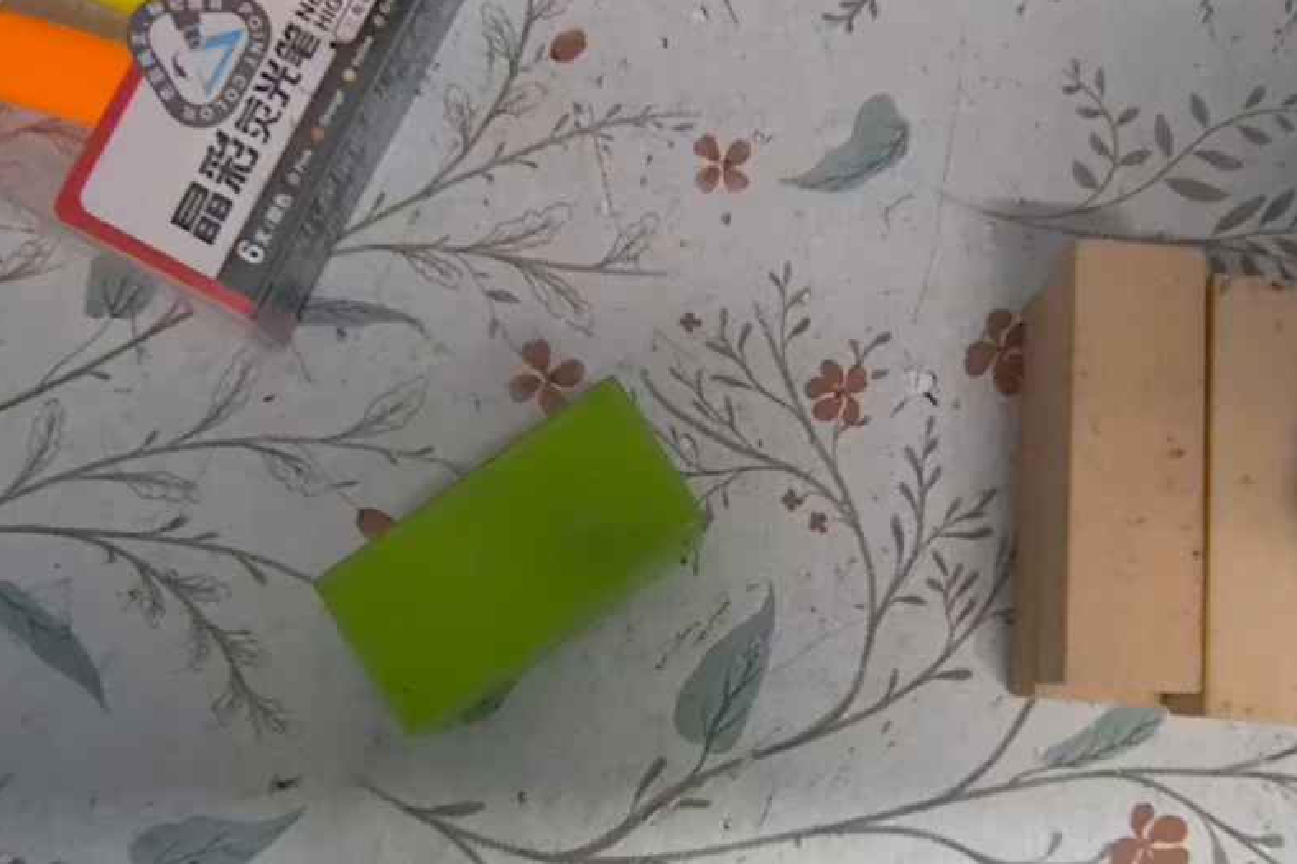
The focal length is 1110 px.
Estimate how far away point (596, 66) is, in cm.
22.8
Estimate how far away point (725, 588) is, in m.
0.22
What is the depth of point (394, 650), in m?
0.18
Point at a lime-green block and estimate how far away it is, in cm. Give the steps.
Location: (573, 517)
Opposite edges: (364, 665), (668, 456)
Size in the image = √((668 − 364)² + (665 − 456)²) = 369 px
Real size ≈ 6.0 cm
Distance = focal length × real size / size in the image = 1110 × 6.0 / 369 = 18.0 cm
